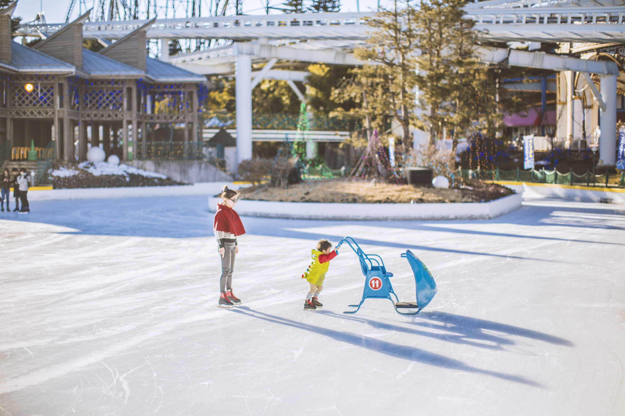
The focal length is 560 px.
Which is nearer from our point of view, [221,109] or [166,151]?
[166,151]

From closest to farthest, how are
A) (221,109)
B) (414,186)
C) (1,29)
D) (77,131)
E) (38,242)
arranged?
(38,242), (414,186), (1,29), (77,131), (221,109)

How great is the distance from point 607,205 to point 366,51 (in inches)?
489

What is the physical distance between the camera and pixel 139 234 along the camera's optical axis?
46.7ft

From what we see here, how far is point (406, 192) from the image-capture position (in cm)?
1950

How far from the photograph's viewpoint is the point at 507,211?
20.4 meters

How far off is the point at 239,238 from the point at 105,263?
4029mm

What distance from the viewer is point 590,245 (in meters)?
12.3

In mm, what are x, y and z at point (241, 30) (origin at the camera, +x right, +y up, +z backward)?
(-4480, 11255, -35156)

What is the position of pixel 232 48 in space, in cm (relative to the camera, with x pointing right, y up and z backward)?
(-540, 1072, -3728)

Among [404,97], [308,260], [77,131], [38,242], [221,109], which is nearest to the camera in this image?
[308,260]

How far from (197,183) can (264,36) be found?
1073cm

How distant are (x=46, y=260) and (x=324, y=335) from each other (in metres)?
6.86

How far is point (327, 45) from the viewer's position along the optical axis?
3612 cm

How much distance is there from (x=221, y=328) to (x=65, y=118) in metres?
28.3

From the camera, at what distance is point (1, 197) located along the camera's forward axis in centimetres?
2033

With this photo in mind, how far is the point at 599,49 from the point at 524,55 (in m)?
6.30

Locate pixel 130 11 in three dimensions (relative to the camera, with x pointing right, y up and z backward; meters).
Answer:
(-17.96, 19.40, -54.72)

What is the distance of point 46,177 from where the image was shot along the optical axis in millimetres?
28078

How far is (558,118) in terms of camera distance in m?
43.2

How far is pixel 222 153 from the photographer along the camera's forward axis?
1491 inches

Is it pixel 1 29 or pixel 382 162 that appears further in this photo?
pixel 1 29

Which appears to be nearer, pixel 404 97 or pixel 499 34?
pixel 404 97
